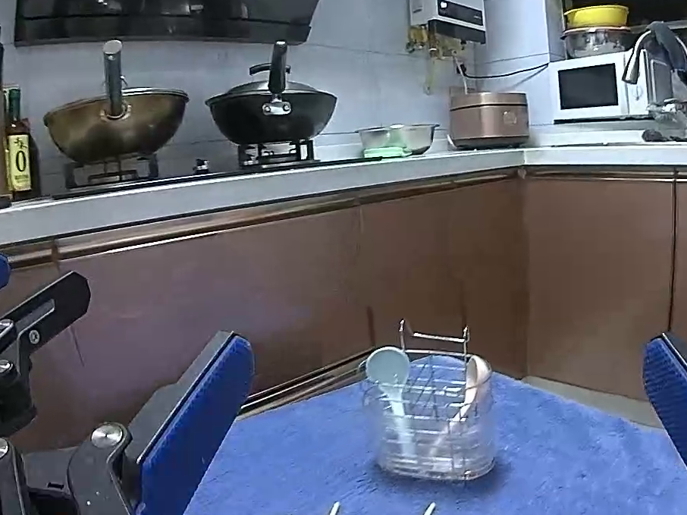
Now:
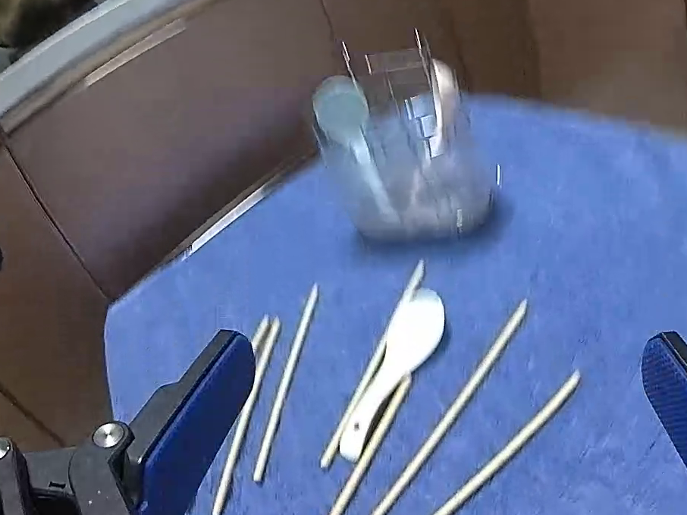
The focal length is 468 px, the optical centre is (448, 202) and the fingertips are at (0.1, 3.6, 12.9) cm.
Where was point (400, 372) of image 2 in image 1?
out of view
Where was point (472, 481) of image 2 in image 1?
out of view
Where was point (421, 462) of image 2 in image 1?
out of view
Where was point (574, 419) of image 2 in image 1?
out of view
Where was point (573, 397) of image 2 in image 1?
out of view
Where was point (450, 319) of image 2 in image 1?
out of view
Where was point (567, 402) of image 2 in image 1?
out of view
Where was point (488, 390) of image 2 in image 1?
out of view
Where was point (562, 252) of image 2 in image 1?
[548, 509]
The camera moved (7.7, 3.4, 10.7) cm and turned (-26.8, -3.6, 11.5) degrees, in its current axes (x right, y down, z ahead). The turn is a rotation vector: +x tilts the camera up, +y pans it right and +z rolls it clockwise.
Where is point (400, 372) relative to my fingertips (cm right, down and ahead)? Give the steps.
Match in image 1: out of view, so can't triangulate
Estimated depth ≈ 31.0 cm
Right of the camera ≈ -3.3 cm
Down from the camera ≈ 11.8 cm
Offset = (right, down, depth) − fingertips = (-3.3, 11.8, 31.0) − (0.1, 3.6, 12.9) = (-3.4, 8.2, 18.1) cm
Between the fingers? no
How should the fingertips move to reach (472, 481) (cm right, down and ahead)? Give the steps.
Match in image 1: out of view, so can't triangulate
Estimated depth ≈ 23.7 cm
Right of the camera ≈ 1.4 cm
Down from the camera ≈ 16.2 cm
Offset = (right, down, depth) − fingertips = (1.4, 16.2, 23.7) − (0.1, 3.6, 12.9) = (1.3, 12.6, 10.8) cm
Between the fingers? no
